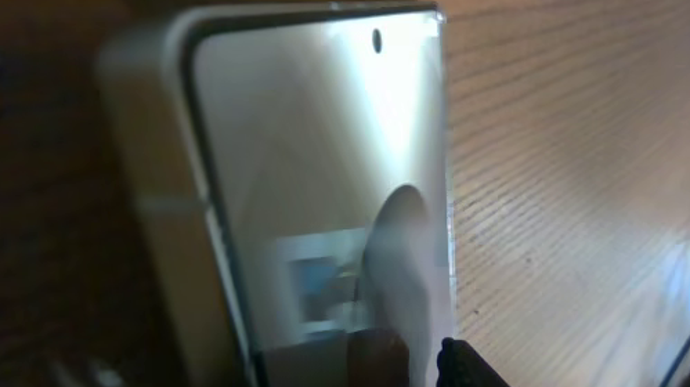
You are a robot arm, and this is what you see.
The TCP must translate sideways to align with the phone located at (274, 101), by 0.013 m to the left.
